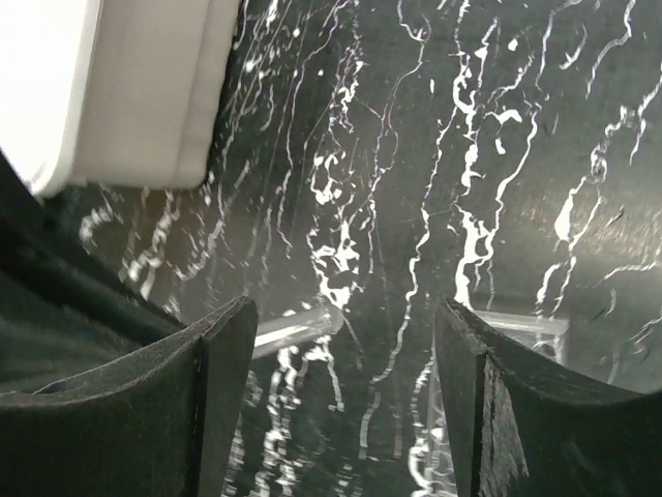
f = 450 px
1. the depth at pixel (51,139), in centimetres?
30.9
2. What's the depth to pixel (402,243), in centimetres?
32.7
3. Work out which of pixel (584,132) and pixel (289,29) is closer to the camera.
pixel (584,132)
4. What's the distance from my viewpoint to pixel (347,259), in centimetres?
35.3
5. Find the depth of pixel (345,326). (Unit: centimetres)
35.1
6. Can you tell how far pixel (114,135) is from the camera, in centimetres?
34.4
7. how far is it pixel (345,326) to pixel (51,139)
(Unit: centimetres)
24.0
